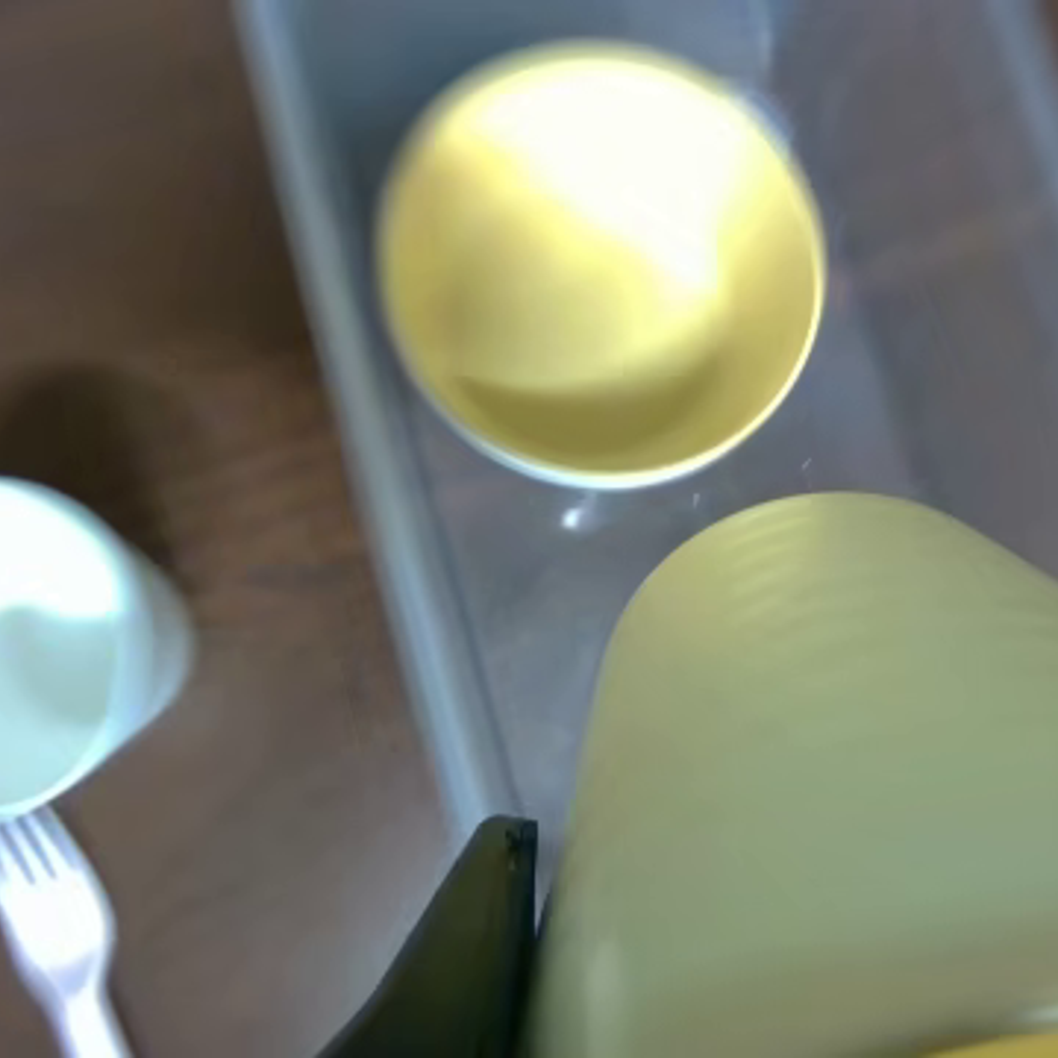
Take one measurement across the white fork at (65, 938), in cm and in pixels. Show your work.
Real size ~ 3.1 cm
Opposite edges: (14, 959), (113, 919)
Apparent size = sqrt((113 - 14)**2 + (959 - 919)**2) = 107 px
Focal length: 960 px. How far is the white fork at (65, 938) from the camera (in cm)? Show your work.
Distance from the camera = focal length * real size / apparent size = 960 * 3.1 / 107 = 27.8 cm
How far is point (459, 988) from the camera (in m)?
0.063
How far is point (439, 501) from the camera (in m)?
0.305
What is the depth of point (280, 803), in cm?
29.2
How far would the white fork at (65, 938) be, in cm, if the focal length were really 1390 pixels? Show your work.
Distance from the camera = focal length * real size / apparent size = 1390 * 3.1 / 107 = 40.3 cm
